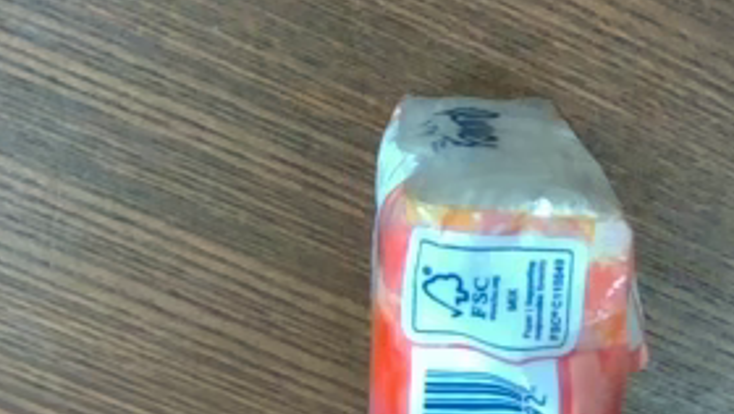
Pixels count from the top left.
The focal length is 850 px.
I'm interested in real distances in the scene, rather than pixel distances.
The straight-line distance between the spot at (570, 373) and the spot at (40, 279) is 10.1 cm.
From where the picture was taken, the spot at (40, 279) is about 15.0 cm away.
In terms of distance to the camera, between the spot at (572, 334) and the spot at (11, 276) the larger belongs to the spot at (11, 276).
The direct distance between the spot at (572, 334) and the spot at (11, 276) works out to 10.5 cm.
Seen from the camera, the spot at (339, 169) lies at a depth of 13.8 cm.
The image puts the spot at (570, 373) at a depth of 8.3 cm.
